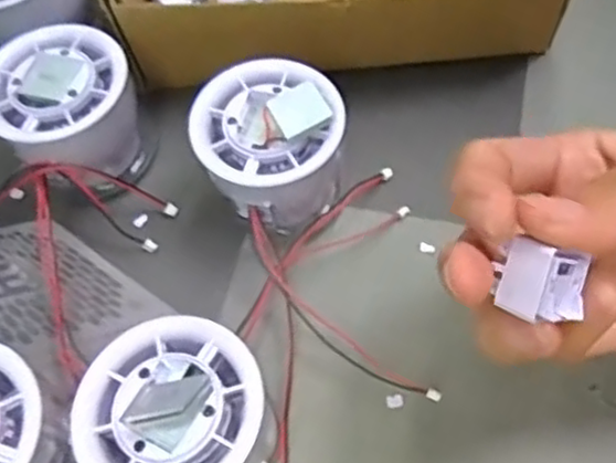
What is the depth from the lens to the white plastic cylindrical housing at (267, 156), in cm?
30.3
